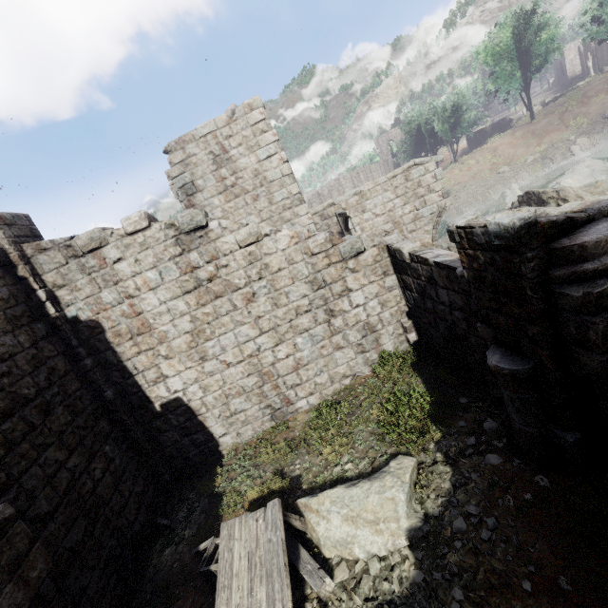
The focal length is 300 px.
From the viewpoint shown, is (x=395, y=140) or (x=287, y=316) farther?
(x=395, y=140)

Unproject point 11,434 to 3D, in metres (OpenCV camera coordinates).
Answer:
(-5.41, 2.42, 5.63)

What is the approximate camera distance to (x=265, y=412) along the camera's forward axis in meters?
9.13

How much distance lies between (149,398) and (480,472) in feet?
26.4

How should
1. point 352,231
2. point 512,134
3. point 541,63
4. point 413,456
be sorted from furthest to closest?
point 512,134, point 541,63, point 352,231, point 413,456

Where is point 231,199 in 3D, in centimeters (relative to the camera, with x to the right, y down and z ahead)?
(-295, -423, 1235)

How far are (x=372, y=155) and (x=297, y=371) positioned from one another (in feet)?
251

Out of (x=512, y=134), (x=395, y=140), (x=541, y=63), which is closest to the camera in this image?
(x=541, y=63)

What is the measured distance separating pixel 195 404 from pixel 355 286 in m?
5.73

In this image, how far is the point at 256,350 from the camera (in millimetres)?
8641

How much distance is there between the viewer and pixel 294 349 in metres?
8.80

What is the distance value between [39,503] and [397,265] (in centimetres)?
922

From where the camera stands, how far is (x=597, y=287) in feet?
10.4

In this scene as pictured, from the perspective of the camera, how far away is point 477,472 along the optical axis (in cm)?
509

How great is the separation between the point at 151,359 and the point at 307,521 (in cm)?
563

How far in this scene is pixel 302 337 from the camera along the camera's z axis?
8.77 meters

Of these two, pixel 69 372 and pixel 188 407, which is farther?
pixel 188 407

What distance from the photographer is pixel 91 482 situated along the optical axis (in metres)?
6.74

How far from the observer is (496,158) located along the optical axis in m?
37.6

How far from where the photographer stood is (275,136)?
11648 mm

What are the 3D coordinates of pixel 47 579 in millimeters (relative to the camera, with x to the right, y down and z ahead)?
(-4086, 4404, 4852)

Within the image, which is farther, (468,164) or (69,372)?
(468,164)

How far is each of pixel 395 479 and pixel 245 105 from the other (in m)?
12.7
